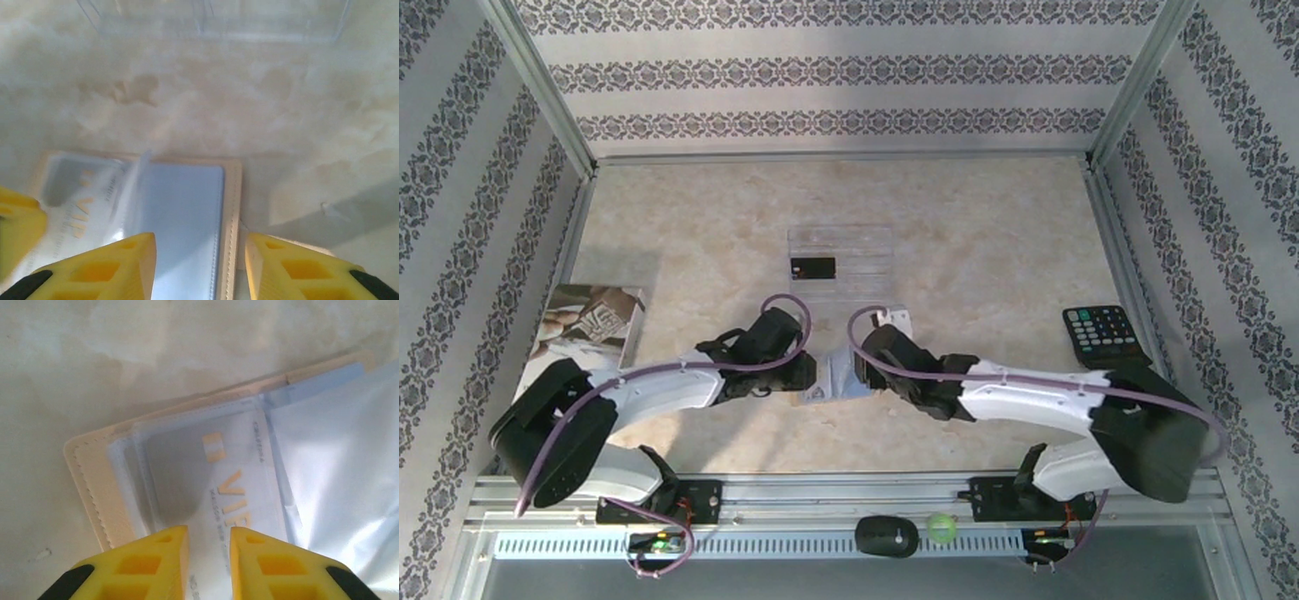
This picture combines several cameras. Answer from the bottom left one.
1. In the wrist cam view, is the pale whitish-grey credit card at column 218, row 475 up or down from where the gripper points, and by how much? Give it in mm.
12 millimeters up in the tool frame.
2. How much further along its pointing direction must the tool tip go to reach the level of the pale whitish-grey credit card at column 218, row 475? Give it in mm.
It's 23 millimeters.
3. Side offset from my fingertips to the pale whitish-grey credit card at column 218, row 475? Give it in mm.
4 millimeters right or so.
